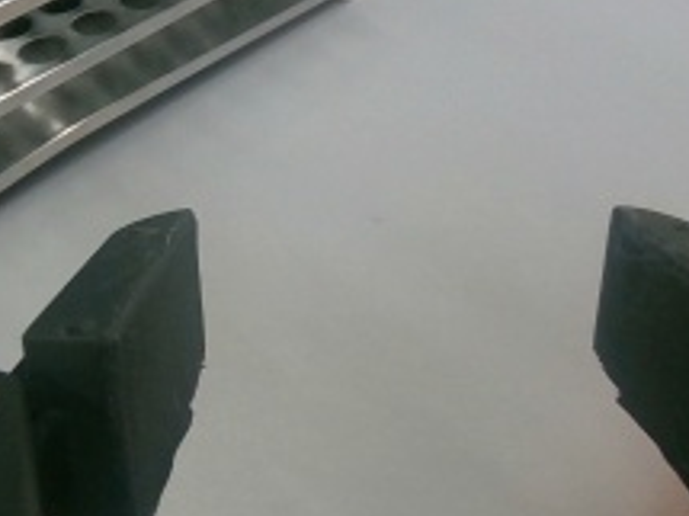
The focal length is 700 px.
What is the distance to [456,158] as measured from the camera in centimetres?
27.8

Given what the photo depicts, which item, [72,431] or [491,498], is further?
[491,498]

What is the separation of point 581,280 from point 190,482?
0.464ft

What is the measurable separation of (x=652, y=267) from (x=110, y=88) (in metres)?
0.246

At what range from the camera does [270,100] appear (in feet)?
1.007

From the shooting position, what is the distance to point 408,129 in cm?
29.1

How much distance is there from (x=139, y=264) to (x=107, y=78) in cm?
22.1

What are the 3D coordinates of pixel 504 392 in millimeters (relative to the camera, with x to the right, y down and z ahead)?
(48, 41, 209)

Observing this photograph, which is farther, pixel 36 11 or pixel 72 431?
pixel 36 11

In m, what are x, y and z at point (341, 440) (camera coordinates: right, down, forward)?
(-0.001, 0.053, 0.202)

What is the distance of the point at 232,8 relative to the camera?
31.4cm

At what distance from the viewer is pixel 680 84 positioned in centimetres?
30.3

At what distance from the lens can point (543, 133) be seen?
0.286 metres

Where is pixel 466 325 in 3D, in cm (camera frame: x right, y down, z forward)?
(4.0, 2.2, 22.6)

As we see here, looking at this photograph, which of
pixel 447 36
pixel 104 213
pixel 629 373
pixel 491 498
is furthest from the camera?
pixel 447 36

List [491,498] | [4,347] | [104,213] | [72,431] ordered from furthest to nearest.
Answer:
[104,213] > [4,347] > [491,498] > [72,431]

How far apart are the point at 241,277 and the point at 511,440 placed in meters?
0.105

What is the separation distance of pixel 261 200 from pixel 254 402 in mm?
86

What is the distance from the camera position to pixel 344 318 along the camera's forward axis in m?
0.230

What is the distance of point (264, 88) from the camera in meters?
0.313

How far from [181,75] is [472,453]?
0.660 feet

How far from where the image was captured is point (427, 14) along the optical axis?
1.141ft
